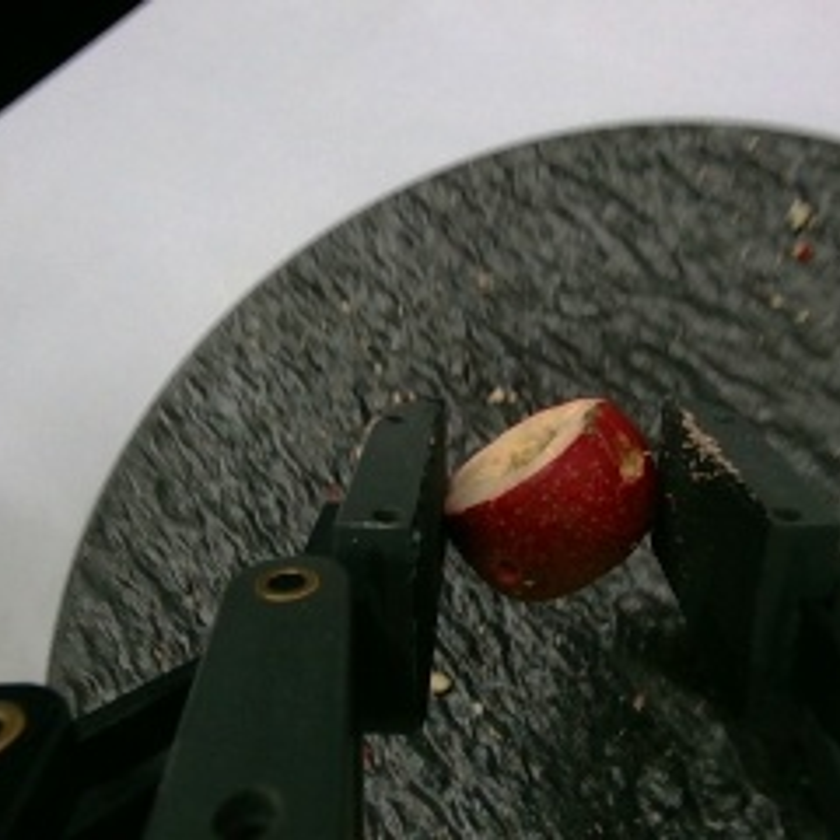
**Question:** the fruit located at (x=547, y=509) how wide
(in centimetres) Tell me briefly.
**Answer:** The fruit located at (x=547, y=509) measures 2.7 cm across.

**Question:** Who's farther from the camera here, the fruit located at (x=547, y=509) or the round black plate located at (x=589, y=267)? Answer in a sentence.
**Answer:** Comparing how far the fruit located at (x=547, y=509) and the round black plate located at (x=589, y=267) are from the camera, the farther is the round black plate.

